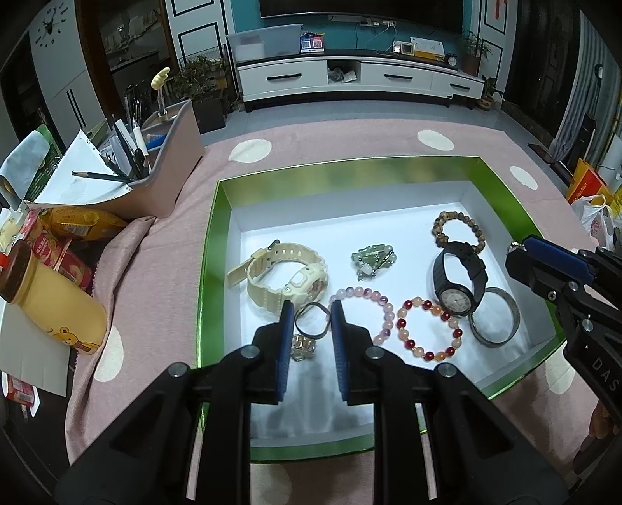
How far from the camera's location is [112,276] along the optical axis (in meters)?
0.20

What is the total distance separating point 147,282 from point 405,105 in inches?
76.34

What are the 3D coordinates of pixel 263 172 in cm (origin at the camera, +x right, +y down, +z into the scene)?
(-4.0, -6.2, 19.3)

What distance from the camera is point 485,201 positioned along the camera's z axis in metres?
0.21

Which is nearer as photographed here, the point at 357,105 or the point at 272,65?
the point at 272,65

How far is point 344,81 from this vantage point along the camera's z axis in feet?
4.64

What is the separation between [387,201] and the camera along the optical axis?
241 mm

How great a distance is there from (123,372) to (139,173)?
24.0 cm

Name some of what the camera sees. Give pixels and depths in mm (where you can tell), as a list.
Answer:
- small ring (303,345)
- pink bead bracelet (364,310)
- red-orange bead bracelet (428,330)
- black watch (459,283)
- green-rimmed box (208,272): 145 mm
- yellow bottle (51,307)

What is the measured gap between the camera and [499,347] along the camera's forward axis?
15.2cm

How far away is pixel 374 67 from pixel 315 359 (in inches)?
71.08

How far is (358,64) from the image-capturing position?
129.9 centimetres

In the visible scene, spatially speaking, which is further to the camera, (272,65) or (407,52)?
(407,52)

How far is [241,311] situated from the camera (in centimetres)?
19.5

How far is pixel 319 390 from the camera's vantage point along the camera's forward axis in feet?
0.51

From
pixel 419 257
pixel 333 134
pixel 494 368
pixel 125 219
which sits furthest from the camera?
pixel 333 134

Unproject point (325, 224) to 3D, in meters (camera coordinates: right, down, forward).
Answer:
(0.016, -0.022, 0.247)

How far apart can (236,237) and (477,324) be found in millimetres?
244
